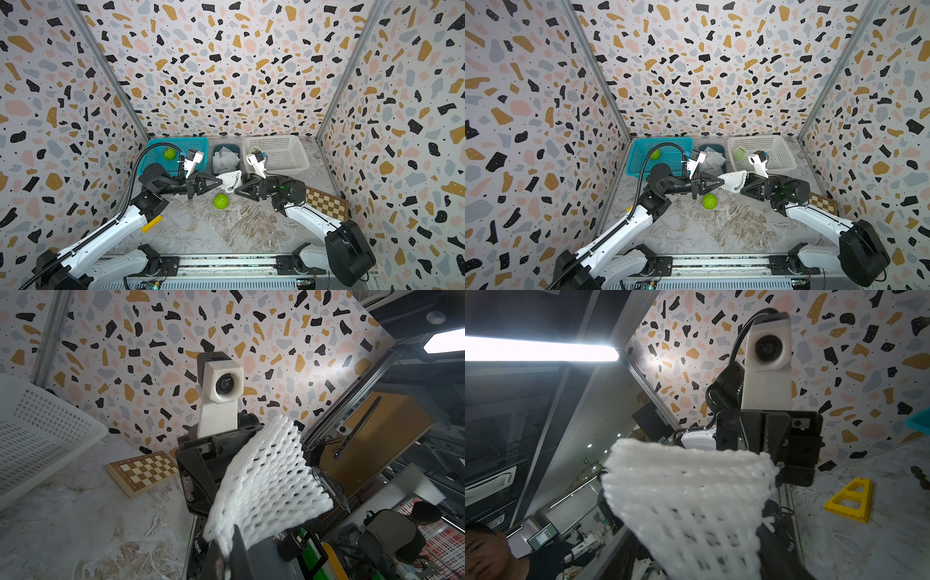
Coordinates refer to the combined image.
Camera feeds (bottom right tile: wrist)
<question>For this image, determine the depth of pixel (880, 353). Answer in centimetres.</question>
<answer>48.9</answer>
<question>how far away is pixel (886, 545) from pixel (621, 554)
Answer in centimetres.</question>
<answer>52.2</answer>
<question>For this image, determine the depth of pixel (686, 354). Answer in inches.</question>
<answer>28.4</answer>
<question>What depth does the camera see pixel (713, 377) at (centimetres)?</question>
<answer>71.1</answer>
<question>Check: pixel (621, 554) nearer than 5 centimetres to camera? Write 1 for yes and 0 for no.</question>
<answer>0</answer>
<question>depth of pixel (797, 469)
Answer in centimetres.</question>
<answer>15.3</answer>
